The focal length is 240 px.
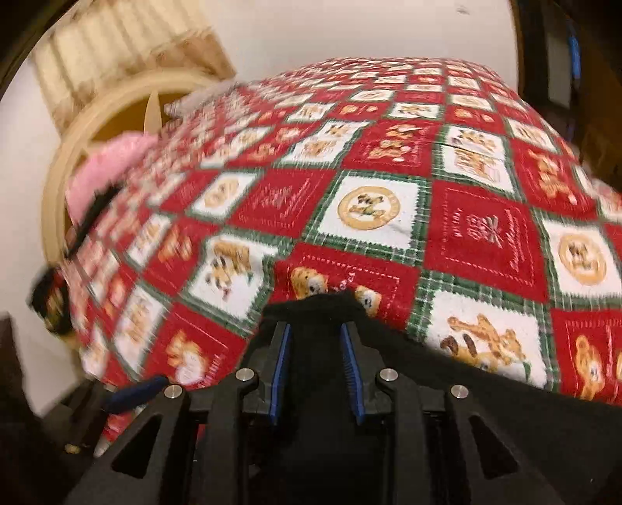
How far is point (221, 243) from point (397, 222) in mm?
147

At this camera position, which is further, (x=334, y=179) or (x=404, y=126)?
(x=404, y=126)

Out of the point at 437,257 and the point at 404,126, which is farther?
the point at 404,126

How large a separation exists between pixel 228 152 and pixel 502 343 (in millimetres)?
441

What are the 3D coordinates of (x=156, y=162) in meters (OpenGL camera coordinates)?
(-0.505, 0.338, -0.593)

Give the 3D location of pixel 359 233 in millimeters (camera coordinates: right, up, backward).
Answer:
(33, 25, -170)

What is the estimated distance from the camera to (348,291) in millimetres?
142

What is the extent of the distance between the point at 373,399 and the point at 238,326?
0.377 ft

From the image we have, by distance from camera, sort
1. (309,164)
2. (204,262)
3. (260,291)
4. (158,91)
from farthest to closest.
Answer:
(158,91), (309,164), (204,262), (260,291)

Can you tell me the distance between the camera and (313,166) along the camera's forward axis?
9.82 inches

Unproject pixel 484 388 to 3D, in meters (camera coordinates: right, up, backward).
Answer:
(0.079, -0.056, -0.079)

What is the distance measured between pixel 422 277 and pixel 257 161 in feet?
0.888

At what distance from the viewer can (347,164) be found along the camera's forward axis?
0.232 m

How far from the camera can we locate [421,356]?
103 mm

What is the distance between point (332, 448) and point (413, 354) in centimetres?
5.9

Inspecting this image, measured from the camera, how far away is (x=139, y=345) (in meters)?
0.176

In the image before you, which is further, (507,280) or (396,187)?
(396,187)

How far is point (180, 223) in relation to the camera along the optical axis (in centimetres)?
26.5

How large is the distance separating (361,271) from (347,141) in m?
0.196

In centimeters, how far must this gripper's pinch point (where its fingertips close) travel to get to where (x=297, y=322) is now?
1.2

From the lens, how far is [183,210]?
0.937 feet

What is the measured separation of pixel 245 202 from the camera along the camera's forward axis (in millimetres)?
246

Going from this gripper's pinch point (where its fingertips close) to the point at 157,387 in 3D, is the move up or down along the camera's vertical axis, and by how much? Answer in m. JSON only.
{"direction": "down", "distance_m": 0.047}

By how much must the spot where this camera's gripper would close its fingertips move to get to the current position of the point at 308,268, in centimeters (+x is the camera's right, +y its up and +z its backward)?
(-0.5, 3.6, -3.2)

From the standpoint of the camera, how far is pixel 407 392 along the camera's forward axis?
65 millimetres

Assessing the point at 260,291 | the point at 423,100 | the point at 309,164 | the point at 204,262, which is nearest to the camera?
the point at 260,291

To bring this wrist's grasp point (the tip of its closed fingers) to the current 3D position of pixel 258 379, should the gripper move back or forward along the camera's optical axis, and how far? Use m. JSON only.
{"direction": "back", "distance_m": 0.054}
